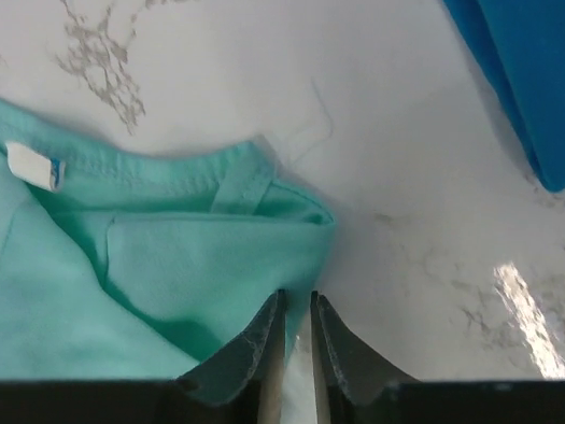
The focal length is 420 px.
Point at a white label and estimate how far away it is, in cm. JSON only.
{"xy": [40, 170], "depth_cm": 16.1}
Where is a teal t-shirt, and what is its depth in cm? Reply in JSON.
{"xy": [126, 272], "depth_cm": 15.9}
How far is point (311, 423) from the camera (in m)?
0.159
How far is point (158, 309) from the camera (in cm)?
15.8
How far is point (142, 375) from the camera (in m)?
0.164
